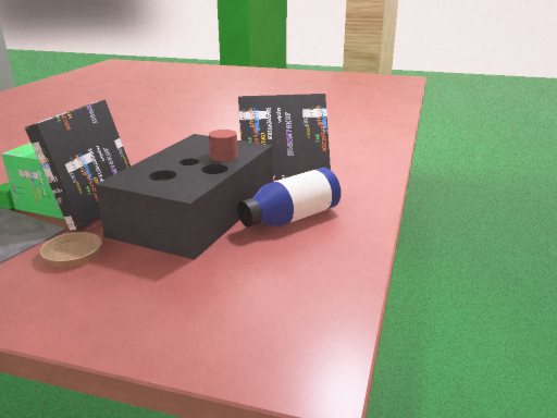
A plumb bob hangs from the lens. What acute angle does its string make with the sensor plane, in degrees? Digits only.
26
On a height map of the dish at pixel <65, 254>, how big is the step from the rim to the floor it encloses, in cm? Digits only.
0.8
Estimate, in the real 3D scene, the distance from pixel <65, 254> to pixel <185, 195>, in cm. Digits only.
14.4
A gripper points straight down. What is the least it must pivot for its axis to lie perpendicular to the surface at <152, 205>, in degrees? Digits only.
90
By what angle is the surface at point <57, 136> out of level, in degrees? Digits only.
74
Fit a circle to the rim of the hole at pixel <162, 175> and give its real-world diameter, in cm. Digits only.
3.1
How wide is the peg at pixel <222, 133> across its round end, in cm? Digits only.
3.3
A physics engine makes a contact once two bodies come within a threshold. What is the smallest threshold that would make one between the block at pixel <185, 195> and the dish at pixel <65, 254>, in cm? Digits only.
1.3
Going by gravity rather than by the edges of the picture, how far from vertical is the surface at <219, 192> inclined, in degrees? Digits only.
1
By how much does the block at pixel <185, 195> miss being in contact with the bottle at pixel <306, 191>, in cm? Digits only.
1.0
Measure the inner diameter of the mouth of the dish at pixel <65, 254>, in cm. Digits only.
5.7
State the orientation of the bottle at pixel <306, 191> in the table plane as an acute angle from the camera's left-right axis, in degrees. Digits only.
37
